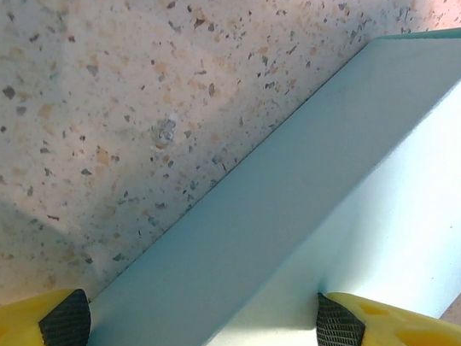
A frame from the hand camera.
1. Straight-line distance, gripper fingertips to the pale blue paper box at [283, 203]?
37mm in a straight line.
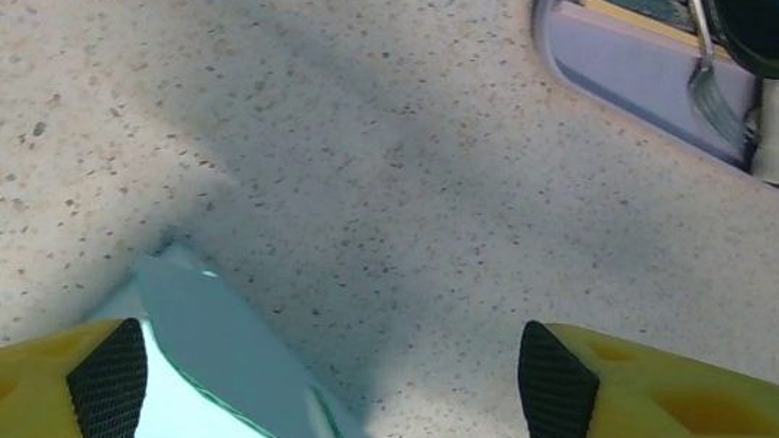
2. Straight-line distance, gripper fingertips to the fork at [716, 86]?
381mm in a straight line.
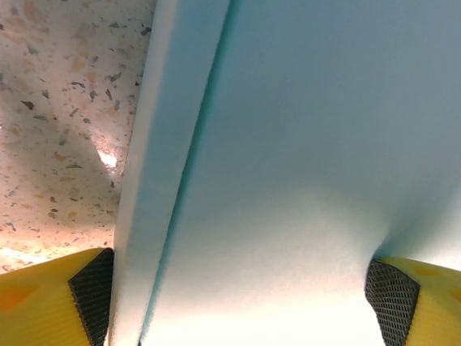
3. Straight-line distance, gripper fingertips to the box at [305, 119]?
50mm in a straight line.
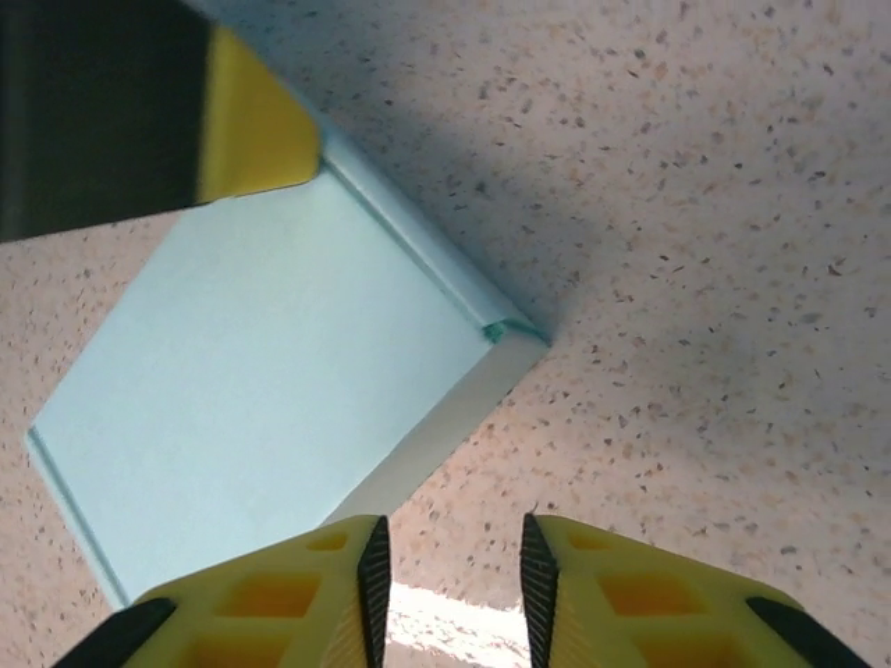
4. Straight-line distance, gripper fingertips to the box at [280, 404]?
74mm in a straight line.
